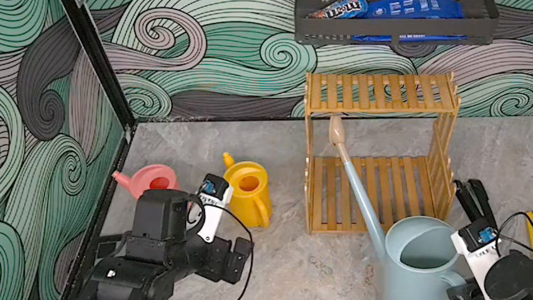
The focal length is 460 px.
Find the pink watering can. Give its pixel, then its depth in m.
(154, 176), 0.969 m
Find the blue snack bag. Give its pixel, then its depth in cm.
(415, 6), 93.4 cm
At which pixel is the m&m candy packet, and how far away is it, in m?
(356, 7), 0.932 m
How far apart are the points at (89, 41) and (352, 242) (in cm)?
75.3
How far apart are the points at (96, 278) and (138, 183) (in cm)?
48.0
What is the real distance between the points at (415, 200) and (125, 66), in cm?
78.4
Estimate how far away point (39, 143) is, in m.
0.90
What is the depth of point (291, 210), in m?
1.05
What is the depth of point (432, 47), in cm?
111.5
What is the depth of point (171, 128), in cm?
122.6
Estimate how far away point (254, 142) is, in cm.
120.8
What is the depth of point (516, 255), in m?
0.48
